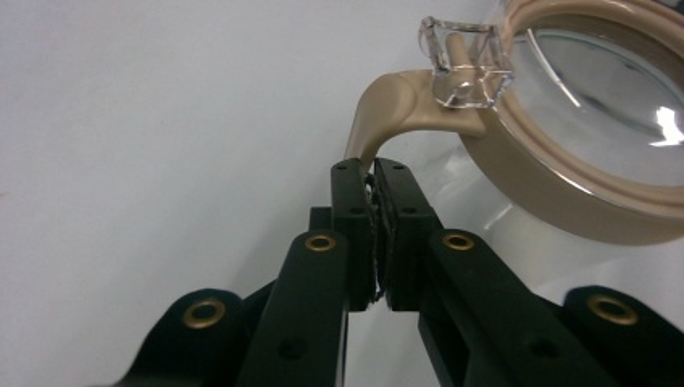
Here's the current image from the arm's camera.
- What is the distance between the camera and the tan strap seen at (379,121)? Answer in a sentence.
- The distance between the lens and the tan strap seen at (379,121) is 4.3 in.
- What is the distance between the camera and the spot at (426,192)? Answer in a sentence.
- The distance between the lens and the spot at (426,192) is 7.0 in.
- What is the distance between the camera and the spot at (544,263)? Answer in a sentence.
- The distance between the lens and the spot at (544,263) is 6.6 in.
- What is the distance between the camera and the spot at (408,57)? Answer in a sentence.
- The distance between the lens and the spot at (408,57) is 8.7 in.
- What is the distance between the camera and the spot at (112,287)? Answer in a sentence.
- The distance between the lens and the spot at (112,287) is 5.7 in.
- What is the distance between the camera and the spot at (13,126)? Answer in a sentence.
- The distance between the lens and the spot at (13,126) is 6.9 in.
